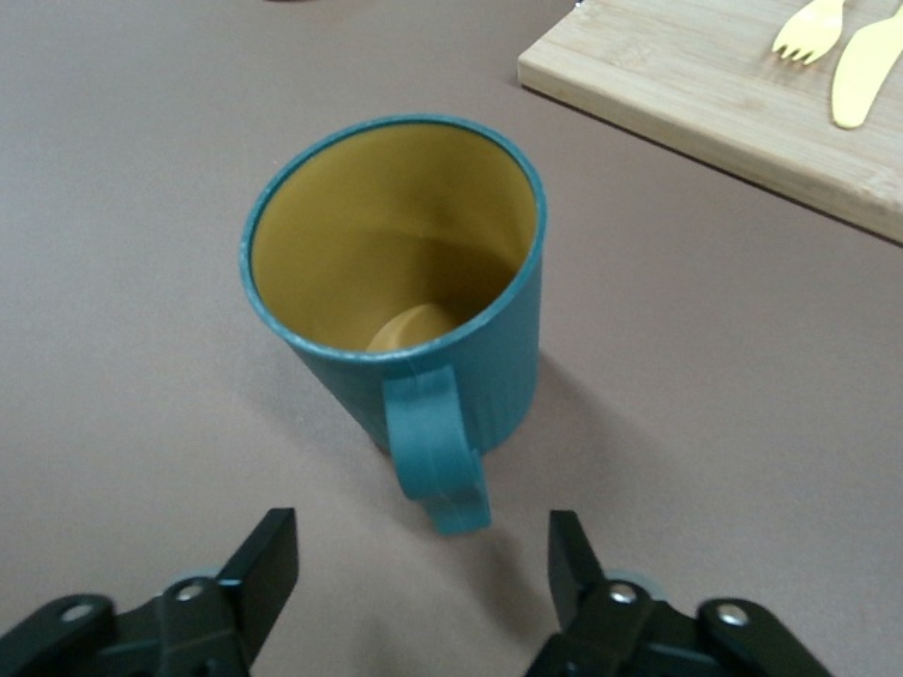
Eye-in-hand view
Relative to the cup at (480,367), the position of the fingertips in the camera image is lower.
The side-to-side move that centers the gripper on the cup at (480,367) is 0.017 meters right.
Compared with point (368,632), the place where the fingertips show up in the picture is higher.
